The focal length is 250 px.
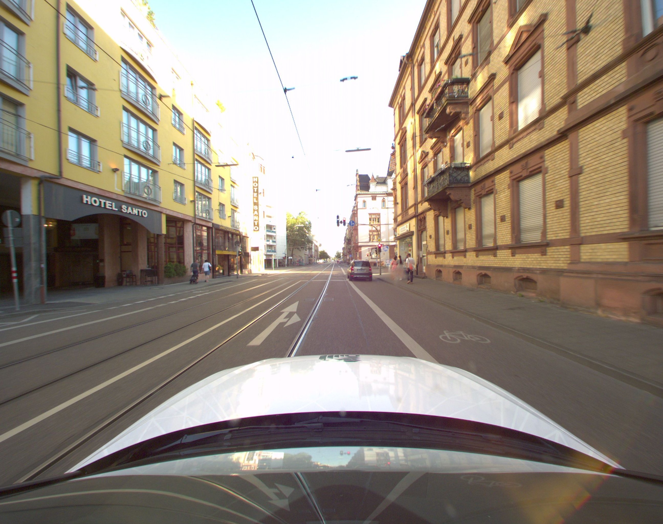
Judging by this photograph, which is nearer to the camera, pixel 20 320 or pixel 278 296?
pixel 20 320

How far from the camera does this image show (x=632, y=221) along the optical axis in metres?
5.03

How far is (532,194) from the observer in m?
7.96

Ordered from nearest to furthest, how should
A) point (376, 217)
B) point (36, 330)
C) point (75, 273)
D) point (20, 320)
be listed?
1. point (36, 330)
2. point (20, 320)
3. point (75, 273)
4. point (376, 217)

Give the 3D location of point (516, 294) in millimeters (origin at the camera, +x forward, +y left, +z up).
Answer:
(8336, -6045, -1114)

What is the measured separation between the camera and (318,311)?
719 cm

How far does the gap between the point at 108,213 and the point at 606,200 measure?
80.7 feet

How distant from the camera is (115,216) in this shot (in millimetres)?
17564

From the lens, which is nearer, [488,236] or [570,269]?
[570,269]

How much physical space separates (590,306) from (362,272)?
44.7ft

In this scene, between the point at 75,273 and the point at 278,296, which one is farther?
the point at 75,273

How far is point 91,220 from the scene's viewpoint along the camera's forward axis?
17234 millimetres

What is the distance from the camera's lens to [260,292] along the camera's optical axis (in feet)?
39.9

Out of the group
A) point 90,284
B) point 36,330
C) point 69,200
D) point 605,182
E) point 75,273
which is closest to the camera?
point 36,330

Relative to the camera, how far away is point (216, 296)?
34.5 ft

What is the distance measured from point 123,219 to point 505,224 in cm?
2326

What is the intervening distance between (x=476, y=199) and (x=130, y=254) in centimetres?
2201

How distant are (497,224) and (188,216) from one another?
2088 cm

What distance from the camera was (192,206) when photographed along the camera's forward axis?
20522 mm

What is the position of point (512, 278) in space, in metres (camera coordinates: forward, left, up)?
(8.51, -6.05, -0.61)

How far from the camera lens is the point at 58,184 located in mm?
10631

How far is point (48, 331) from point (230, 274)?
77.7ft

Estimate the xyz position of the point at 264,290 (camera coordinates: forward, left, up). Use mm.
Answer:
(12746, 3691, -1534)
